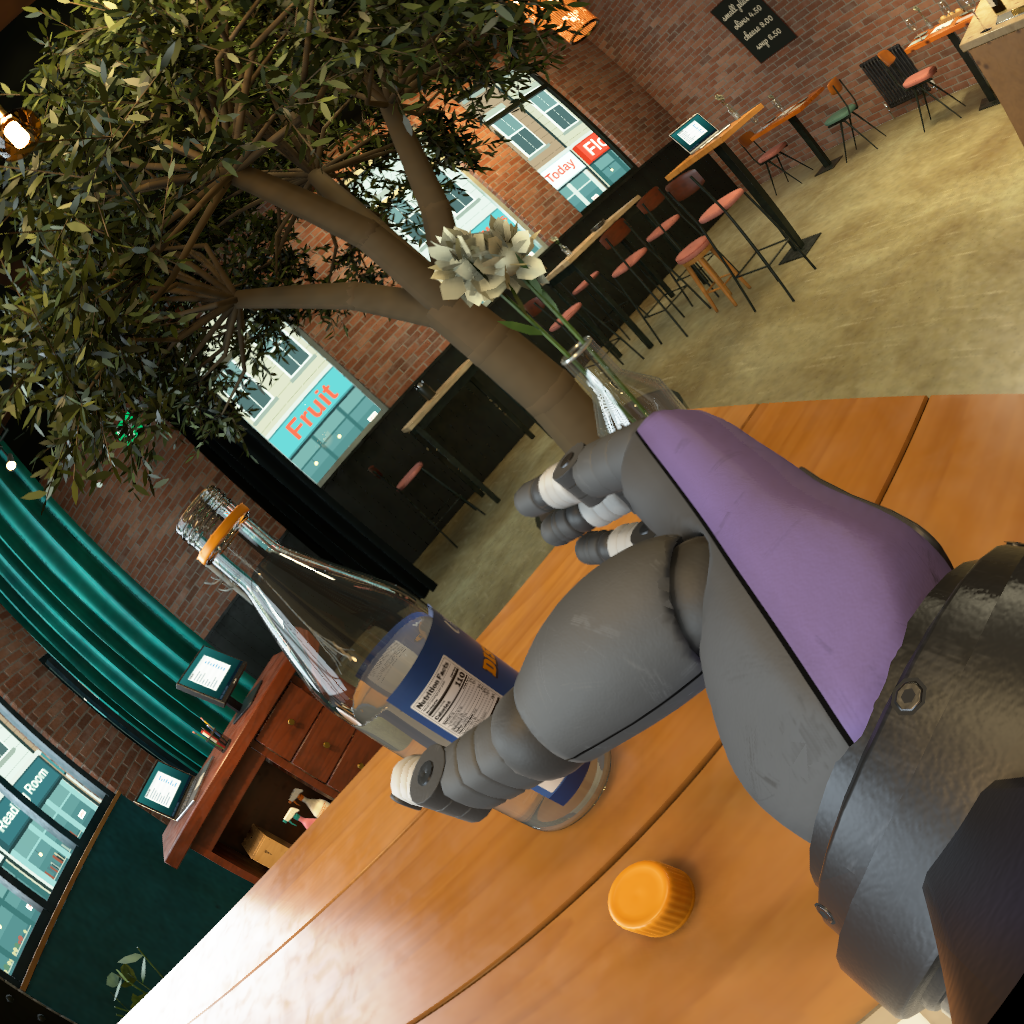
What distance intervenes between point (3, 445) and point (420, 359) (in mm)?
4076

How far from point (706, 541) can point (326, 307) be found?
204.0cm

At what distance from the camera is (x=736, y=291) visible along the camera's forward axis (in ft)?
12.286

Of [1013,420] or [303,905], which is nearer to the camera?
[1013,420]

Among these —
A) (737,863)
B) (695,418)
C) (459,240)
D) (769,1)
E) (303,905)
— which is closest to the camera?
(695,418)

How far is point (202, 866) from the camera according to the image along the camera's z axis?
2.594 m

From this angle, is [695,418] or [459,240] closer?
[695,418]

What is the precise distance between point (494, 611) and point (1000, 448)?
3079 millimetres

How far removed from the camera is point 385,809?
1.231ft

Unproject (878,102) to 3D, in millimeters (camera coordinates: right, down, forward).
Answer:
(4063, -4539, 3518)

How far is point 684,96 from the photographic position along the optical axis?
5.371m

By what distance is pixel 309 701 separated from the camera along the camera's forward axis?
225.6 cm

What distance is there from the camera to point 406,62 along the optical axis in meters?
1.087

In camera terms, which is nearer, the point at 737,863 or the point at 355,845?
the point at 737,863

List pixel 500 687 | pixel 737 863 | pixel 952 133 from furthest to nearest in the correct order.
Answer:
pixel 952 133 > pixel 500 687 > pixel 737 863

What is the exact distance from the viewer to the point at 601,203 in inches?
223.51

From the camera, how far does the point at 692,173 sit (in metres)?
2.573

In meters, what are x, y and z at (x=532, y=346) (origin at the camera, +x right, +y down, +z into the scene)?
(0.076, -0.616, 1.886)

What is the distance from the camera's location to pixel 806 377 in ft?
7.261

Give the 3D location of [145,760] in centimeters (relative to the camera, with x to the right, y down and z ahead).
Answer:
(-283.0, 191.9, 304.1)

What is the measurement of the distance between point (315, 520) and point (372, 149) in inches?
110.74

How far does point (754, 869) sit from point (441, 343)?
18.615ft

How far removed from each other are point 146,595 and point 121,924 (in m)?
2.079
